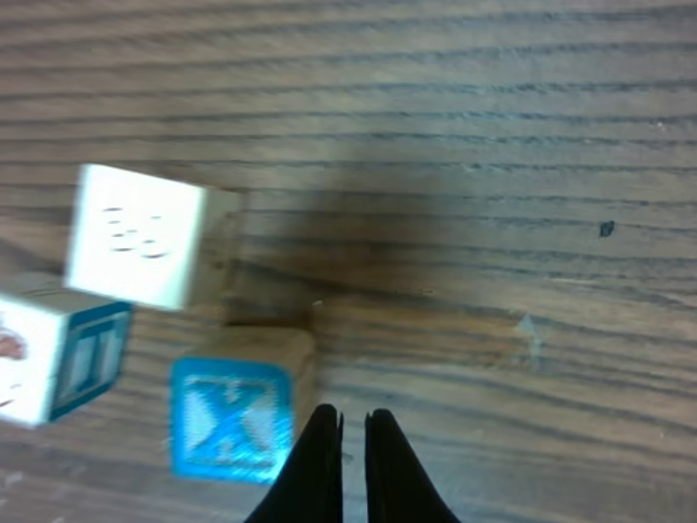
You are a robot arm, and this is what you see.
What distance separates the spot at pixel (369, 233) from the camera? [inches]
That's 5.4 in.
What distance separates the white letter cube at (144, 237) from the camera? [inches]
That's 4.4 in.
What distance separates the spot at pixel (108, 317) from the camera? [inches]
That's 5.3 in.
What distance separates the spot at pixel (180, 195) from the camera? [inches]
That's 4.4 in.
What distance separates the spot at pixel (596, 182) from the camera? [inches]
That's 5.1 in.
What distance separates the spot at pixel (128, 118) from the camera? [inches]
That's 5.6 in.
